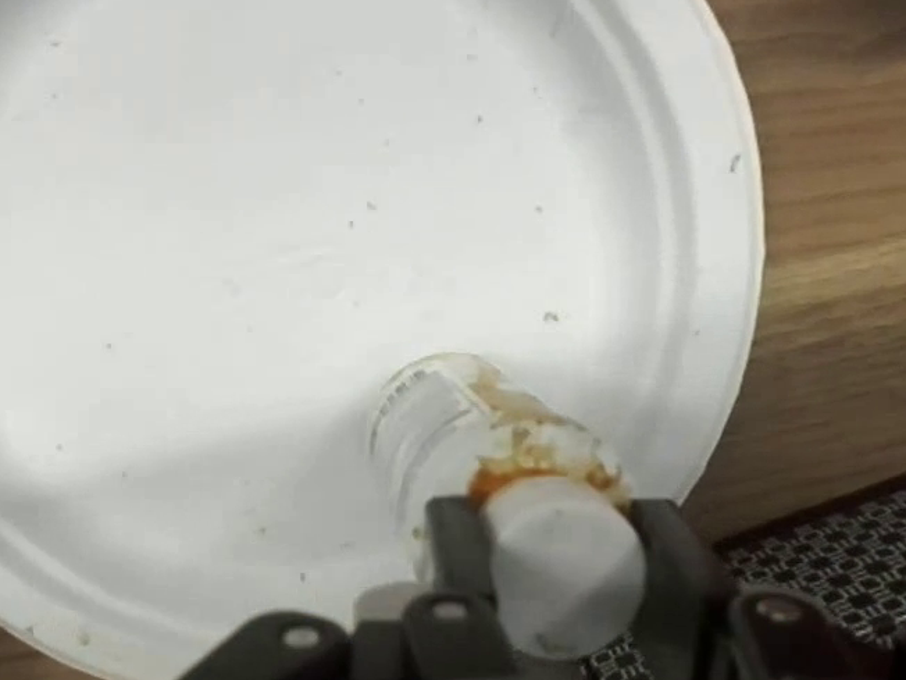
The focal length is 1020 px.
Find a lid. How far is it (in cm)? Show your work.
Location: (567, 551)
Edge pixels: (556, 477), (578, 657)
Apparent span = √((578 - 556)² + (657 - 477)²) = 181 px
Actual span ≈ 2.8 cm
Distance = focal length × actual span / apparent span = 1020 × 2.8 / 181 = 15.8 cm
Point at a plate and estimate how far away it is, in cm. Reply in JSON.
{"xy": [216, 162], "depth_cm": 23.8}
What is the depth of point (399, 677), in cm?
12.0
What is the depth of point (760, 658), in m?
0.116
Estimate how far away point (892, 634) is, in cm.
21.5
